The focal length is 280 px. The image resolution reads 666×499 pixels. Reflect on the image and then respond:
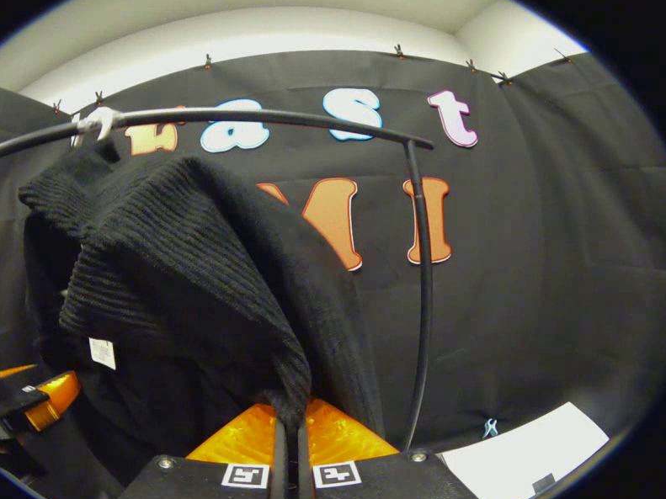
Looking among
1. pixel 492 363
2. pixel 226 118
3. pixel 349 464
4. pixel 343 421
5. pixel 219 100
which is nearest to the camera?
pixel 349 464

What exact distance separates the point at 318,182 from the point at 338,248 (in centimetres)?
25.3

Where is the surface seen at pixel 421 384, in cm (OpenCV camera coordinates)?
(17.5, 27.2, 41.7)

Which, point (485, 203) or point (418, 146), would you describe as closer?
point (418, 146)

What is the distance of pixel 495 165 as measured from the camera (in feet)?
3.003

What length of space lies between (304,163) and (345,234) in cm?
29.9

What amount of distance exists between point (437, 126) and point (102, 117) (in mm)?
1050

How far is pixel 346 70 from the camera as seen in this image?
0.869 m

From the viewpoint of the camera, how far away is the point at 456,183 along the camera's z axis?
2.968 ft

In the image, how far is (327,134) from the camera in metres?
0.863

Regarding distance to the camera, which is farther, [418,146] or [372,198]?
[372,198]

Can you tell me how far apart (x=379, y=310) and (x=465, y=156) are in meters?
0.743

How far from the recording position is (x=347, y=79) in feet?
2.847

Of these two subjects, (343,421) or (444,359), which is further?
(444,359)

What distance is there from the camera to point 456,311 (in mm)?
922

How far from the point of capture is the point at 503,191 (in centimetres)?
92.2

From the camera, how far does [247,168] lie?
0.840m

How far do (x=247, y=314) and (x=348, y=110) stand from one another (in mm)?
977

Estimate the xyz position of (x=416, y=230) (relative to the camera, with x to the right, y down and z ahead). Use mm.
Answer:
(289, -74, 892)

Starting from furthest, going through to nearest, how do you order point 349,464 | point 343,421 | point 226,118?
point 226,118
point 343,421
point 349,464

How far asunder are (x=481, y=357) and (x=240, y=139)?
1.377 m

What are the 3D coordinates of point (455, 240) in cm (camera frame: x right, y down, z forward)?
(45.0, -4.4, 91.0)

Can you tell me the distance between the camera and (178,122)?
0.218 metres
